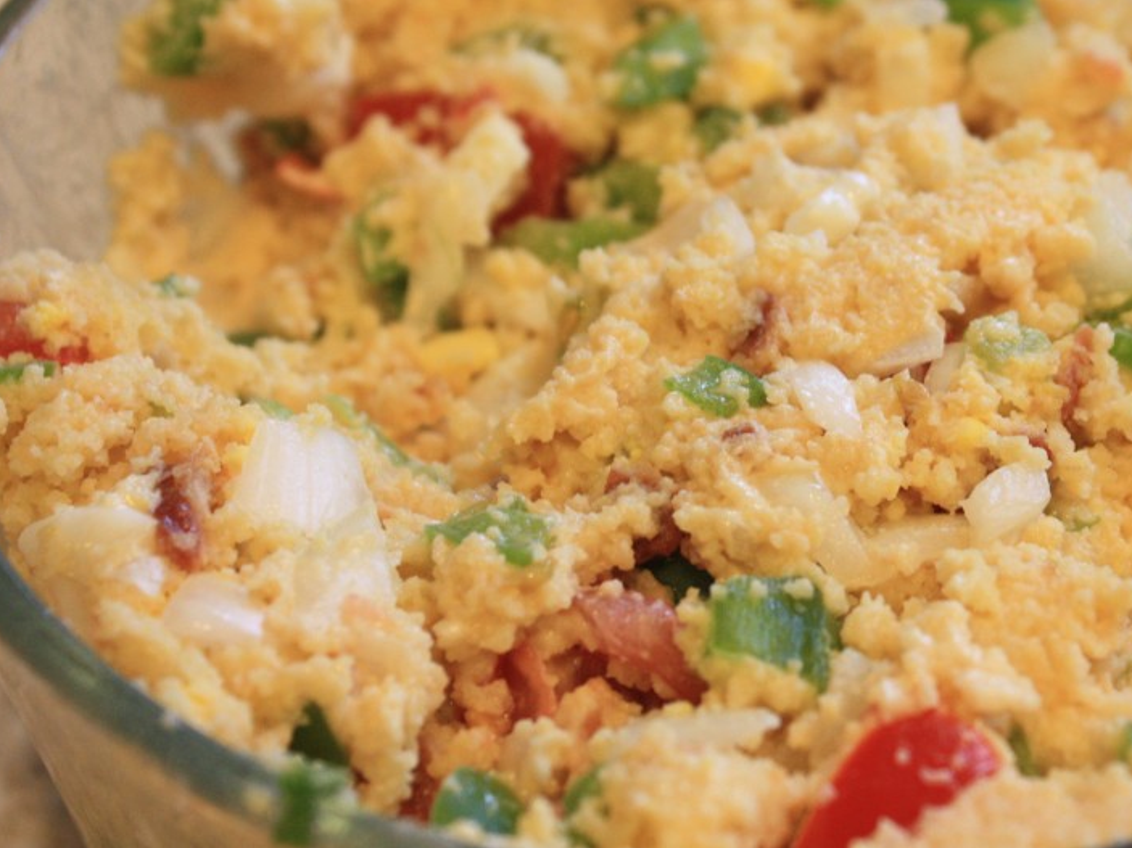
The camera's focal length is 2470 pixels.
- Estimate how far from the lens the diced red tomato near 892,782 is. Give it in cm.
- The distance from the camera to the diced red tomato near 892,782 is 19.4 cm.
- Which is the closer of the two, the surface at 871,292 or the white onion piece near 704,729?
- Between the surface at 871,292 and the white onion piece near 704,729, the one closer to the camera is the white onion piece near 704,729.
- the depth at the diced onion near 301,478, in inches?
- The diced onion near 301,478 lies at roughly 8.8 in from the camera.
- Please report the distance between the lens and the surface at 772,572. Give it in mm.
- The surface at 772,572 lies at roughly 219 mm from the camera.
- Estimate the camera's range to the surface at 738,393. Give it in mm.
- From the viewpoint of this photo, the surface at 738,393 is 230 mm away.
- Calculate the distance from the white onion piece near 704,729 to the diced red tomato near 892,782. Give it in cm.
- The 3D distance between the white onion piece near 704,729 and the diced red tomato near 892,782 comes to 1.9 cm.
